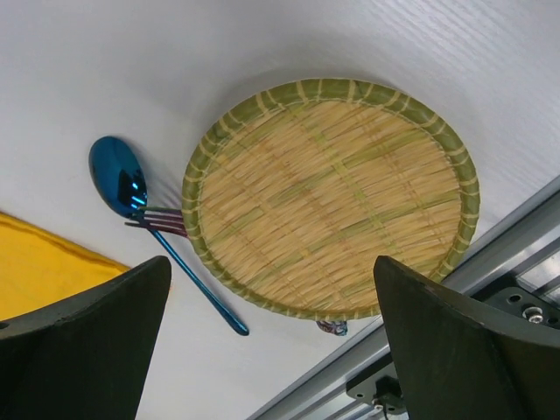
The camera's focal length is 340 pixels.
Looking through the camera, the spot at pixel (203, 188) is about 20.9 centimetres away.
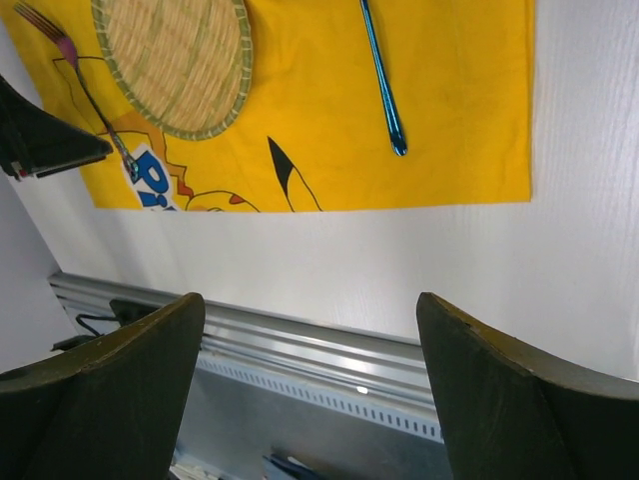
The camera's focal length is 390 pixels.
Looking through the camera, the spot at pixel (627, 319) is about 29.9 centimetres away.
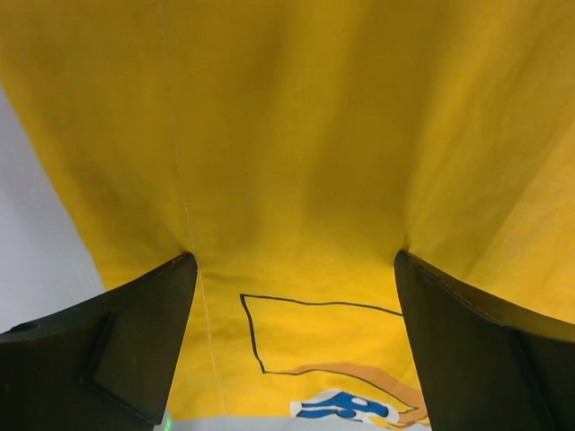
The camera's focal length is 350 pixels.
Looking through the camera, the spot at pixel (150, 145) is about 10.5 centimetres away.
